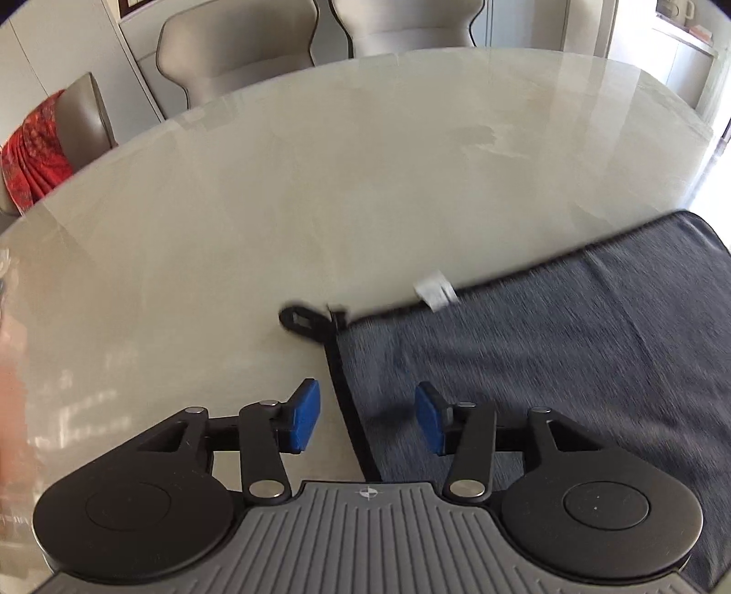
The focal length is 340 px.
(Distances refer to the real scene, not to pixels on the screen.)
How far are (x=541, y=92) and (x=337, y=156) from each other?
0.217m

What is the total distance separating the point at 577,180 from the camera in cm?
18.7

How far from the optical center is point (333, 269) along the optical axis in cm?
17.2

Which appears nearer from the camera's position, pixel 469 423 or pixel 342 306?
pixel 469 423

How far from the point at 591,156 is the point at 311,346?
9.43 inches

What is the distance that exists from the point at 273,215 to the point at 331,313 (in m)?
0.079

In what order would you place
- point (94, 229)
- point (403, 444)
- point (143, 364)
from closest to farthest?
point (403, 444) < point (143, 364) < point (94, 229)

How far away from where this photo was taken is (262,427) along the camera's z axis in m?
0.084

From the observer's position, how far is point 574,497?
0.163 feet

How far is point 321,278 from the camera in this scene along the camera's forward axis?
6.73 inches

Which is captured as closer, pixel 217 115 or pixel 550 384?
pixel 550 384

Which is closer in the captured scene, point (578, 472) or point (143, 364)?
point (578, 472)

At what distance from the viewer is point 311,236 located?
18.5 cm

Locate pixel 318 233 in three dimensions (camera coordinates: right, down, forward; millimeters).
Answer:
(-26, -42, 186)

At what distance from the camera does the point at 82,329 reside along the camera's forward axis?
6.99 inches

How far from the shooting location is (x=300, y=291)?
0.553 feet

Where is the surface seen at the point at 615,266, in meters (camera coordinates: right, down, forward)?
(0.138, -0.024, 0.152)

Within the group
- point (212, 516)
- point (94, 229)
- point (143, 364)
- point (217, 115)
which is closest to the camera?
point (212, 516)

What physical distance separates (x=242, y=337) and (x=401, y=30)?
1005mm

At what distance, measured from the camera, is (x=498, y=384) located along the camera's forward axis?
134mm

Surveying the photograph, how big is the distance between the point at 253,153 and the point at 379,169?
101 millimetres

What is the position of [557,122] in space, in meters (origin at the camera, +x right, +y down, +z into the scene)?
(0.159, -0.155, 0.222)

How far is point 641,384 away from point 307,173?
0.744 ft
